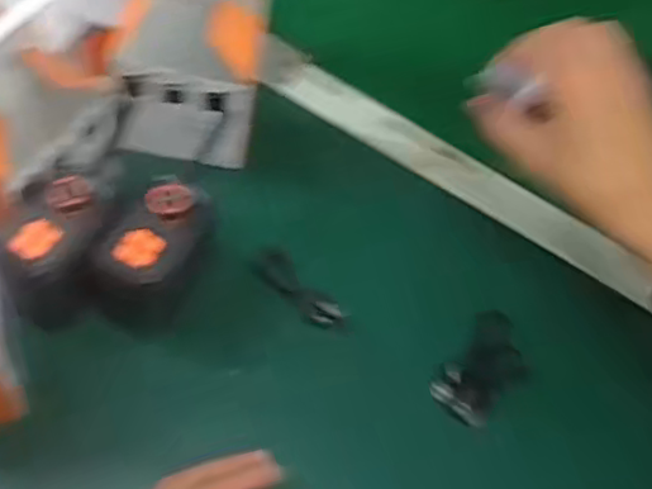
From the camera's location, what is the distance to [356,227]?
62.0 cm

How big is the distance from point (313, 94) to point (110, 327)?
0.259m

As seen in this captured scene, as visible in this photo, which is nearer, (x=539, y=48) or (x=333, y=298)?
(x=539, y=48)

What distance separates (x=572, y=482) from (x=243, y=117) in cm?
33.8

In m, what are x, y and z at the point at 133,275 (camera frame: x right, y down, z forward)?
(-0.121, 0.019, 0.480)

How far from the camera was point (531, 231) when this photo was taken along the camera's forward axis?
2.061ft

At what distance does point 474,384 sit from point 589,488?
0.099 metres

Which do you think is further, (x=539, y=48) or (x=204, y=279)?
(x=204, y=279)

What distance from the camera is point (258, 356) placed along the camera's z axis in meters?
0.593

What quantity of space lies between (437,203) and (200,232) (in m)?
0.212

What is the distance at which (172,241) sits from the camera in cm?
50.0

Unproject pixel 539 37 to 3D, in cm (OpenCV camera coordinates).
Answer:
(13.2, -13.2, 52.2)

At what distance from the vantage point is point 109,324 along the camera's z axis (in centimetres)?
56.3

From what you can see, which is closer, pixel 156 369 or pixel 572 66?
pixel 572 66

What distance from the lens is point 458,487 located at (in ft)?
1.953

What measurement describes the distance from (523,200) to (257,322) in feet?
0.732

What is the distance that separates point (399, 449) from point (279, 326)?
127 millimetres

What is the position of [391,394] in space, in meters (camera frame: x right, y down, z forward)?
(0.045, 0.111, 0.605)

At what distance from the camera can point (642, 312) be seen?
58.3 cm

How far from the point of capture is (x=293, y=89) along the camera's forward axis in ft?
2.189

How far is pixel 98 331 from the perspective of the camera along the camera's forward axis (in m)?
0.561
